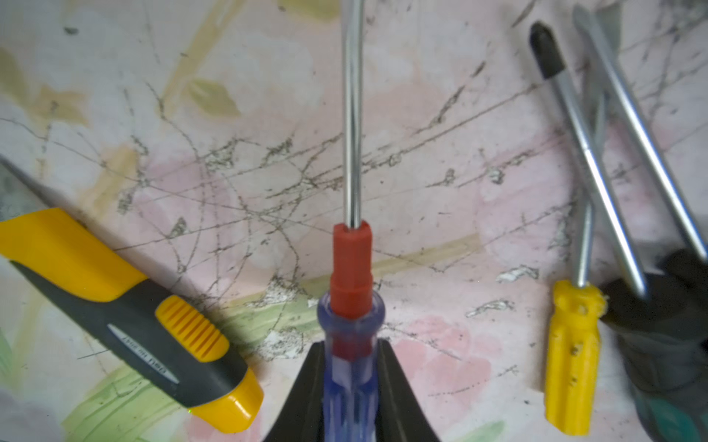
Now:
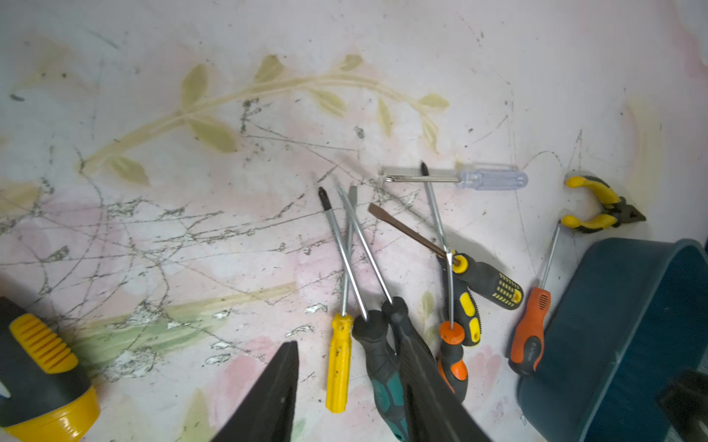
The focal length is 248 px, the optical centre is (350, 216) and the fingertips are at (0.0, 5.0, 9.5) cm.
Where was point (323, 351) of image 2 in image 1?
[532, 337]
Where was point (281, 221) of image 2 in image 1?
[443, 130]
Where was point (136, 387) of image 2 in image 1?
[292, 367]
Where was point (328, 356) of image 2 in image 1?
[544, 347]
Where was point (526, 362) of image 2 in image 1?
out of view
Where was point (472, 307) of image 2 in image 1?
out of view
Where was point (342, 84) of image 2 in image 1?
out of view
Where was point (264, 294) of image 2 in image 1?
[428, 256]
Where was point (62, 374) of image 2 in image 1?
[215, 361]
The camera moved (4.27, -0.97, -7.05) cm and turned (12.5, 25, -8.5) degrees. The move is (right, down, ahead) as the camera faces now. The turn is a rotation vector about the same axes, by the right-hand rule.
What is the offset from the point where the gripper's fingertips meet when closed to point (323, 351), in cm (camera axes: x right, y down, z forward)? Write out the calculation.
In image 1: (532, 337)
Lens distortion: small
Without the rotation = (532, 337) rotated by (-12.5, -25, 8.5) degrees = (391, 400)
Disparity in x = 391 - 323 = 68 px
Pixels from centre = 391 - 350 = 41 px
Depth = (focal length * move right - pixels from centre * move ahead) / disparity = (248 * 4.27 - 41 * (-7.05)) / 68 = (1058.96 - (-289.05)) / 68 = 1348.01 / 68 = 19.8 cm
Right of the camera ~ -2.1 cm
Down from the camera ~ 10.0 cm
Offset = (right, down, depth) - fingertips = (-2.1, 10.0, 19.8) - (0.0, 5.0, 9.5) = (-2.1, 5.0, 10.3) cm
Is that point where the fingertips would close? no
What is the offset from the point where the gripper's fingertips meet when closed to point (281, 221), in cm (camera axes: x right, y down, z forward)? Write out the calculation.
In image 1: (443, 130)
Lens distortion: small
Without the rotation = (443, 130) rotated by (-12.5, -25, 8.5) degrees = (336, 197)
Disparity in x = 336 - 281 = 55 px
Pixels from centre = 336 - 350 = -14 px
Depth = (focal length * move right - pixels from centre * move ahead) / disparity = (248 * 4.27 - (-14) * (-7.05)) / 55 = (1058.96 - 98.7) / 55 = 960.26 / 55 = 17.5 cm
Right of the camera = (x - centre x) * depth / focal length = (281 - 350) * 17.5 / 248 = -4.9 cm
Down from the camera = (y - centre y) * depth / focal length = (221 - 216) * 17.5 / 248 = 0.4 cm
Offset = (right, down, depth) - fingertips = (-4.9, 0.4, 17.5) - (0.0, 5.0, 9.5) = (-4.9, -4.6, 8.0) cm
Is that point where the fingertips would close? no
